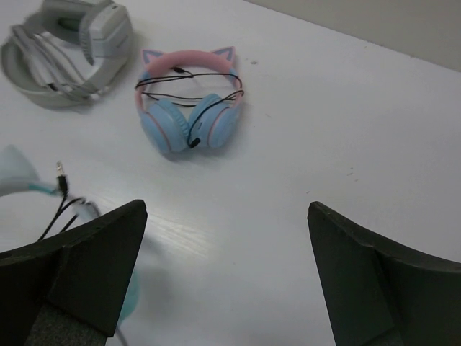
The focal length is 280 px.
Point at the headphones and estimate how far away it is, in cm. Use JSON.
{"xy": [212, 122], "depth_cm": 41.1}
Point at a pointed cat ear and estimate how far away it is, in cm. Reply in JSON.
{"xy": [227, 53], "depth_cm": 51.5}
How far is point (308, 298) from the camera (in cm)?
40.1
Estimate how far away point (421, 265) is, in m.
0.067
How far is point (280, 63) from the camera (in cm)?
54.1
